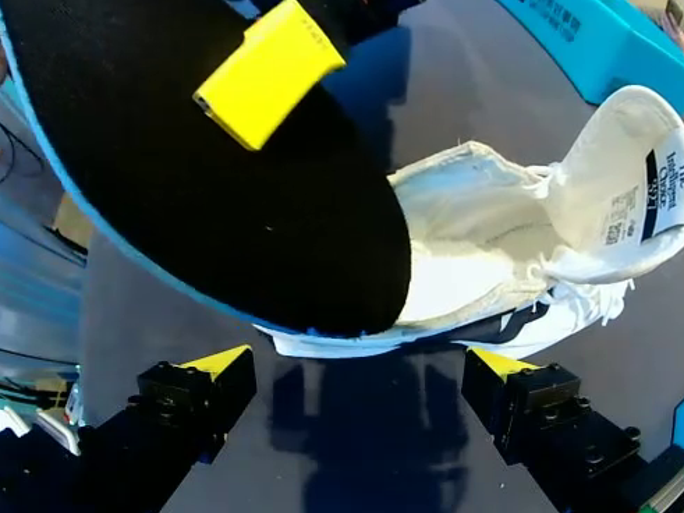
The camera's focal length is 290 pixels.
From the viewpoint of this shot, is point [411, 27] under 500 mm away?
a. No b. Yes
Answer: b
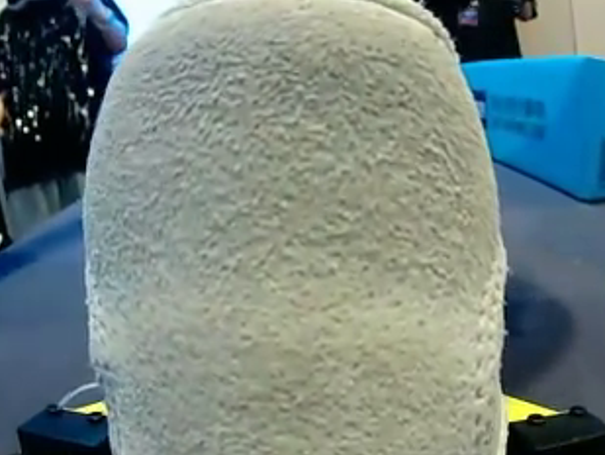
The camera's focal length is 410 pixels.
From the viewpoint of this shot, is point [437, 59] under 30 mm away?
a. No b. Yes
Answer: a
